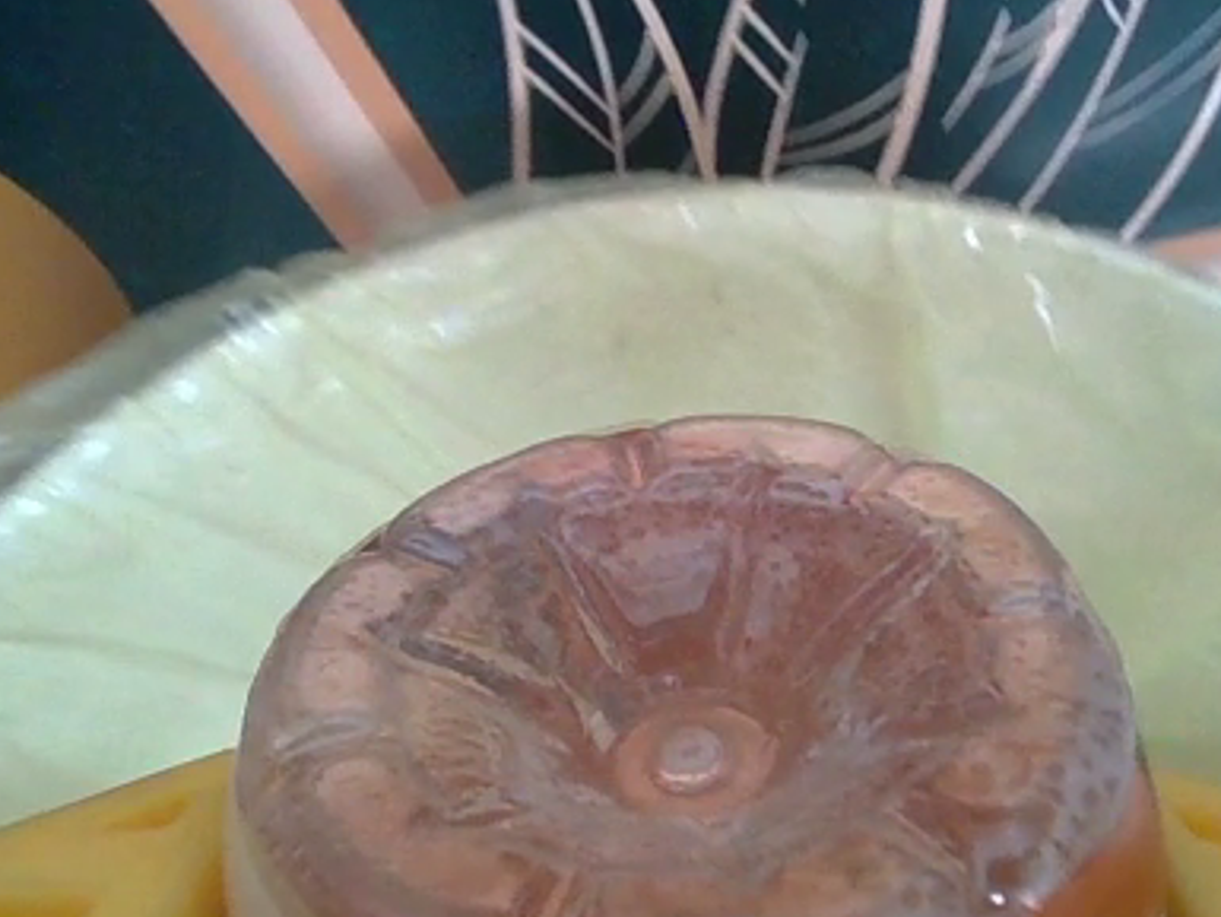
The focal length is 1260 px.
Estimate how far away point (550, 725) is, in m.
0.075
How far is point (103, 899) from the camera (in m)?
0.069
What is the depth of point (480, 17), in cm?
30.2
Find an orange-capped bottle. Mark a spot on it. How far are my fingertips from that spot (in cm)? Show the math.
Where the fingertips would meet: pixel (691, 819), depth ≈ 9.4 cm
Orange-capped bottle: pixel (689, 769), depth ≈ 7.2 cm
Ahead = object depth − fingertip depth = 7.2 − 9.4 = -2.2 cm
Right of the fingertips ≈ 0.0 cm
Down from the fingertips ≈ -1.1 cm
Distance = √(ahead² + right² + down²) = √((-2.2)² + 0.0² + (-1.1)²) = 2.5 cm
